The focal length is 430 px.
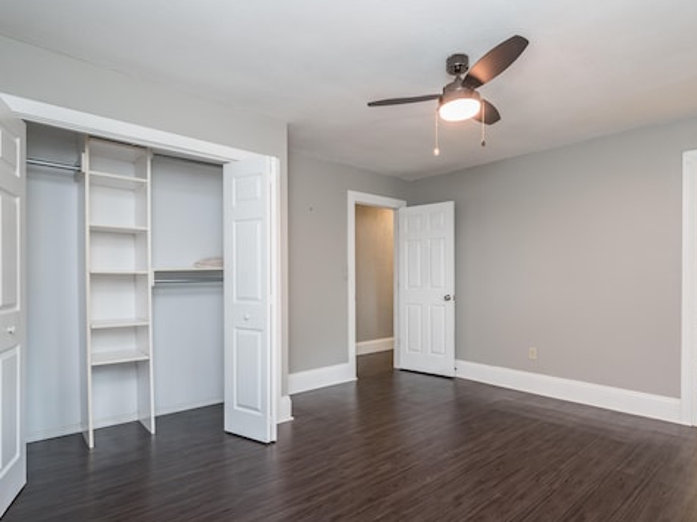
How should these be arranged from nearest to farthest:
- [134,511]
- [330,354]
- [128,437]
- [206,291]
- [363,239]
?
1. [134,511]
2. [128,437]
3. [206,291]
4. [330,354]
5. [363,239]

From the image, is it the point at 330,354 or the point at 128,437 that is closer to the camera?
the point at 128,437

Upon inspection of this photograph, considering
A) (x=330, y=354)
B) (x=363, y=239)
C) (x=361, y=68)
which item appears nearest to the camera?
(x=361, y=68)

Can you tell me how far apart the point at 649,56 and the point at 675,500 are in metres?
2.67

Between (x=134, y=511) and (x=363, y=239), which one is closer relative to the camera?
(x=134, y=511)

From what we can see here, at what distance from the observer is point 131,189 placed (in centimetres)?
399

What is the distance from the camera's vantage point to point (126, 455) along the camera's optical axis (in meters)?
3.21

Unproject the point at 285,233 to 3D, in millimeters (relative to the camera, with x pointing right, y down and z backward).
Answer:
(-568, -243, -4040)

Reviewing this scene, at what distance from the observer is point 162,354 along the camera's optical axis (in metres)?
4.10

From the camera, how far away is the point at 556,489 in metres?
2.50

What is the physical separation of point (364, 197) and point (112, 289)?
3.03m

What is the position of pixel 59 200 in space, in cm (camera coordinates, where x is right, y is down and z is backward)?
(-231, -48, -367)

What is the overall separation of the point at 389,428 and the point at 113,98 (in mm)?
3226

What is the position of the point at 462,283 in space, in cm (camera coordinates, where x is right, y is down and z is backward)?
(147, 30, -542)

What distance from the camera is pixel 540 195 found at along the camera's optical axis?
4.65 metres

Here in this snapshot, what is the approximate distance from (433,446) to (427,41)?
2778mm

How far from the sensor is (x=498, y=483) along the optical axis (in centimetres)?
260

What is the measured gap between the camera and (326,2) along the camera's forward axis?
2.24 meters

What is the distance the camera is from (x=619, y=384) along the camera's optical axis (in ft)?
12.9

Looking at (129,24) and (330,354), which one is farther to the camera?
(330,354)

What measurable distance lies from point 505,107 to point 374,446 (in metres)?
2.87

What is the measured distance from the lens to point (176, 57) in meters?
2.89

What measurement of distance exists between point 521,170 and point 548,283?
4.31 feet
